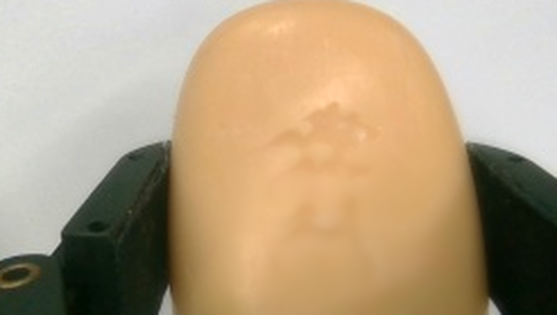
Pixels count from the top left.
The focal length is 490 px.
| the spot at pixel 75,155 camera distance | 7.4 inches |
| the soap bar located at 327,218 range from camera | 3.0 inches |
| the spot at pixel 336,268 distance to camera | 2.9 inches |
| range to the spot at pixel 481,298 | 3.3 inches |
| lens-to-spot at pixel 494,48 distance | 8.5 inches |
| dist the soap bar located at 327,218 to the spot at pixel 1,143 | 6.4 inches |
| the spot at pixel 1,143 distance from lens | 7.5 inches |
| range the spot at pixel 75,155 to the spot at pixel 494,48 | 7.2 inches |
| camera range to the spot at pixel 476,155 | 3.6 inches |
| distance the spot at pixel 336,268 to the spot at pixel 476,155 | 1.5 inches |
